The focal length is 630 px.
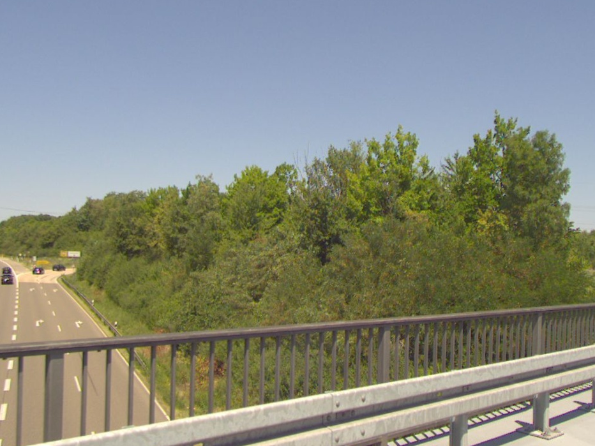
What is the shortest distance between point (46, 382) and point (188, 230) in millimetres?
34757

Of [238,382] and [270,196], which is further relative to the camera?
[270,196]

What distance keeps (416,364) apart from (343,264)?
353 inches

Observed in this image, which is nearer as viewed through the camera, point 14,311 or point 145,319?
point 145,319

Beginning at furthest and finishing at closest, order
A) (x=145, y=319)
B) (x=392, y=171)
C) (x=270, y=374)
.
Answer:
(x=145, y=319) → (x=392, y=171) → (x=270, y=374)

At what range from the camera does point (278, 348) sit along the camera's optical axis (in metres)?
34.8

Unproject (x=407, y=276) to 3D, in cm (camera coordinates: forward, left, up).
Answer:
(3076, -533, -252)

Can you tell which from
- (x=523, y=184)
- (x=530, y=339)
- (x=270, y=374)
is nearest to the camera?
(x=530, y=339)

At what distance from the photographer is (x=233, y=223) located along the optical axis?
2413 inches

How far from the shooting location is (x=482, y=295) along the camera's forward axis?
26295 mm

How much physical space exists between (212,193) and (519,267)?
5010cm

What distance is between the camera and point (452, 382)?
25847 mm

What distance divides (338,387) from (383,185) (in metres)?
19.5

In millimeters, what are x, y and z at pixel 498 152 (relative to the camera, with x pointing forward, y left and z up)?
(39196, -12262, 4076)

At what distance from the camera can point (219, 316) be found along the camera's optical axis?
45.6 metres

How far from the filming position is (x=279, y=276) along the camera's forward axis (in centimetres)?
3984

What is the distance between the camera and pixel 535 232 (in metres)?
30.0

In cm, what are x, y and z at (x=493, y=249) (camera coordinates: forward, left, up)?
(2849, -876, -113)

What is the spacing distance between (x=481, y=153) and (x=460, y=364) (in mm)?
18449

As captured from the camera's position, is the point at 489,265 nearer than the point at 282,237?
Yes

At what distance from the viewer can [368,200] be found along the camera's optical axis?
4470 cm

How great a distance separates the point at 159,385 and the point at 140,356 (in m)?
7.81

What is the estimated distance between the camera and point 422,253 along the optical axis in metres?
33.8
